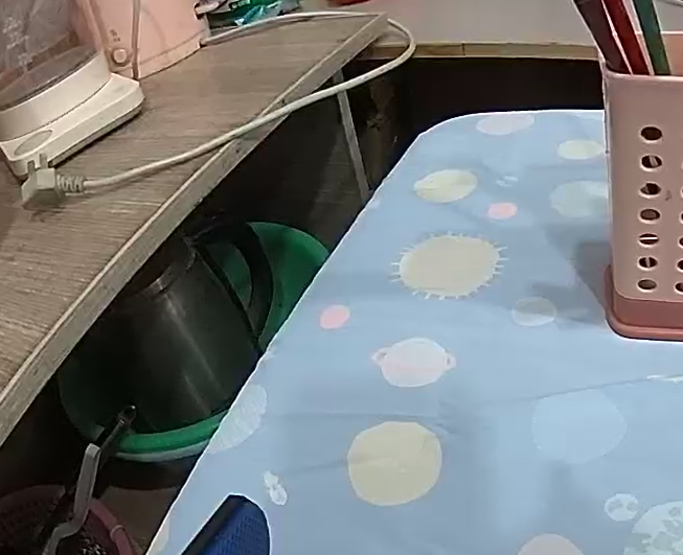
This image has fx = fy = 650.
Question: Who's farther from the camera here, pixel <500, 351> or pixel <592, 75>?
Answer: Pixel <592, 75>.

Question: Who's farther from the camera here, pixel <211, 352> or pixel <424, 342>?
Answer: Pixel <211, 352>.

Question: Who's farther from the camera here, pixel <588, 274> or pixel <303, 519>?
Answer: Pixel <588, 274>.

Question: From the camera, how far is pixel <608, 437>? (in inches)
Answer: Around 11 in.

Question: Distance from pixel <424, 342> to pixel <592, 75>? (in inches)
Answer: Around 15 in.

